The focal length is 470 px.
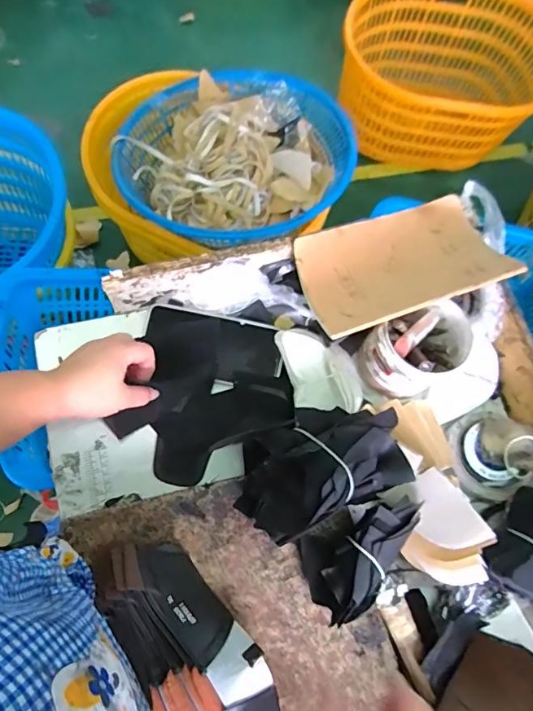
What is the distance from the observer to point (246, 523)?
482mm

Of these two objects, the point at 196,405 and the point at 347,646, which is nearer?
the point at 347,646

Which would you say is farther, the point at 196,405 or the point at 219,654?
the point at 196,405

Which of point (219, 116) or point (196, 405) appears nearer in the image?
point (196, 405)

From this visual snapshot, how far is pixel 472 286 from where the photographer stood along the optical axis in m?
0.497

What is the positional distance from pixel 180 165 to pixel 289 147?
0.263 meters

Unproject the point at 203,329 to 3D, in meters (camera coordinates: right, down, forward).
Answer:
(-0.076, -0.028, 0.555)

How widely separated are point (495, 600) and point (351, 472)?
0.215m

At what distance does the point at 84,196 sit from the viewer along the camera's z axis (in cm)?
160.4

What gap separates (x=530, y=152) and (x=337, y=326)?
150.2 centimetres

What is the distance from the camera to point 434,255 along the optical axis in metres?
0.553

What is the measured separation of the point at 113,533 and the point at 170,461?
0.333ft

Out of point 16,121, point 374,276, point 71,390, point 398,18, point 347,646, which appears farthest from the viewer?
point 398,18

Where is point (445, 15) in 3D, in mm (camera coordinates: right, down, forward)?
(509, -981, 1551)

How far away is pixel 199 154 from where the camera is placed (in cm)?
113.3

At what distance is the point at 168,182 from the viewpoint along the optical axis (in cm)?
114.3

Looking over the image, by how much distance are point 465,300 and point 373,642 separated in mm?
403

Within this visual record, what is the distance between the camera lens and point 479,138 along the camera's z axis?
1.487 meters

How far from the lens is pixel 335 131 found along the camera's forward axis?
3.820 ft

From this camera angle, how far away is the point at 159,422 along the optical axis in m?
0.535

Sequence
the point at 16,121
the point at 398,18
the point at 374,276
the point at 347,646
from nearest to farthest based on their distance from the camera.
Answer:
the point at 347,646 < the point at 374,276 < the point at 16,121 < the point at 398,18

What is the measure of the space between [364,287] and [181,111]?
924 millimetres

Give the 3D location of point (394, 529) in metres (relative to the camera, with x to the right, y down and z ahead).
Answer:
(0.118, 0.165, 0.448)
